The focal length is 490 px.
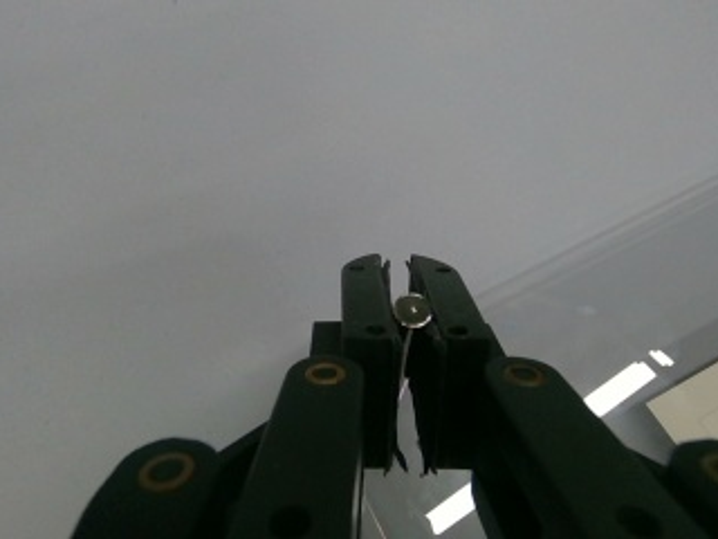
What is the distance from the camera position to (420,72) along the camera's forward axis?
0.17 m

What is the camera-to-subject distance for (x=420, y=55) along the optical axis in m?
0.18

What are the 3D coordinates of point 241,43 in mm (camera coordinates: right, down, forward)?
(-40, -77, 165)

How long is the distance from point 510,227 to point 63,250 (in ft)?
0.45

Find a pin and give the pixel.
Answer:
[413,306]

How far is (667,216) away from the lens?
172mm

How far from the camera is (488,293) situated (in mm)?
153

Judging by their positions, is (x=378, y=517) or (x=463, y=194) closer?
(x=378, y=517)

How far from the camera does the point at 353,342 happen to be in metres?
0.08

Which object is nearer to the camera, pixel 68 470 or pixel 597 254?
pixel 68 470

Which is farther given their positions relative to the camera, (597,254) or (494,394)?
(597,254)

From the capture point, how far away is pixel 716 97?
0.19 metres

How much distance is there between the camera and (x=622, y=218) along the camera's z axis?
169 millimetres

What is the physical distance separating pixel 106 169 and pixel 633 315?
6.74 inches

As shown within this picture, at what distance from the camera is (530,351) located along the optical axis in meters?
0.15

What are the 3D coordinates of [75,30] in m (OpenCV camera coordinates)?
(-0.093, -0.079, 0.156)

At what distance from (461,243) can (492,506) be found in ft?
0.32

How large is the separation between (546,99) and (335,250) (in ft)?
0.33
